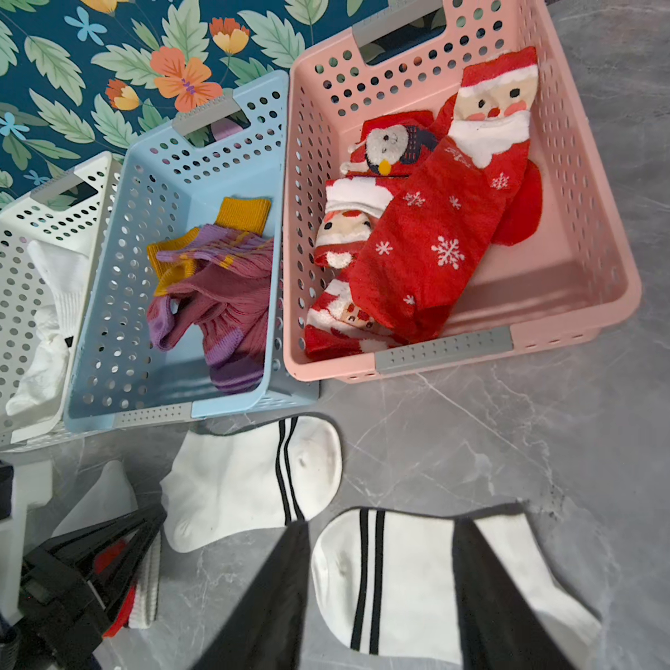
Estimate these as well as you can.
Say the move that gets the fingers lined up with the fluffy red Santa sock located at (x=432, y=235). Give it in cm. Right by 4.4 cm / up by 1.9 cm
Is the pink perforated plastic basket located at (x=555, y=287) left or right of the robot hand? Right
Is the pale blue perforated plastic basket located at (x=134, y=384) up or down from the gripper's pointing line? Down
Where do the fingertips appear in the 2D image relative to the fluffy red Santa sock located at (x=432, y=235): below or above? Below
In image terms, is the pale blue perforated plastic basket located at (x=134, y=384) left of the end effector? Yes
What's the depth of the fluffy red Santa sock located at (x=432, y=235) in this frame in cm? Approx. 27.8 cm
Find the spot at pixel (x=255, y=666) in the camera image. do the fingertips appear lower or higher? Higher
